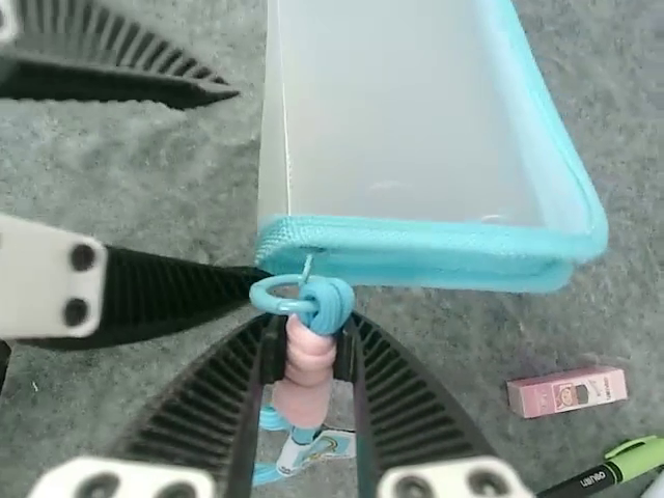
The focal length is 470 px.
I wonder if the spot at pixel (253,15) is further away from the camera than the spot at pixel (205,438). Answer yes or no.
Yes.
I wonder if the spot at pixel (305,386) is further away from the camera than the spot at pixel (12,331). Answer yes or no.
Yes.
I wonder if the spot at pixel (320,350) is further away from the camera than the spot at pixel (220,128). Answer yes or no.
No.
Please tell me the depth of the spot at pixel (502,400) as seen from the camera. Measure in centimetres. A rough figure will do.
Approximately 25 centimetres.
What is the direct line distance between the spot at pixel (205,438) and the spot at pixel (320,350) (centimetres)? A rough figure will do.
approx 4 centimetres
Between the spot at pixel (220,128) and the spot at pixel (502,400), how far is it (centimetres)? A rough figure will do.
I get 21 centimetres.
